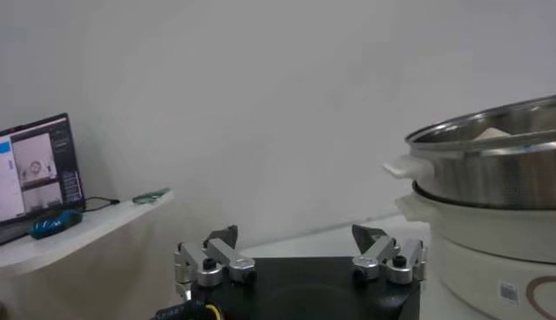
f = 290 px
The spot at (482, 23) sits 63.2 cm from the camera.
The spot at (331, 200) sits 73.8 cm from the camera.
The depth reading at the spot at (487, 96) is 64.9 cm.
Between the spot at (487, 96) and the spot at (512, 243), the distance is 49.4 cm.
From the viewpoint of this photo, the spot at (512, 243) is 28.6 cm away.
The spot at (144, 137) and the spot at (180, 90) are 16.9 cm apart.
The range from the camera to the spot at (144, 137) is 79.4 cm.
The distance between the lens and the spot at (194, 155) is 77.7 cm.
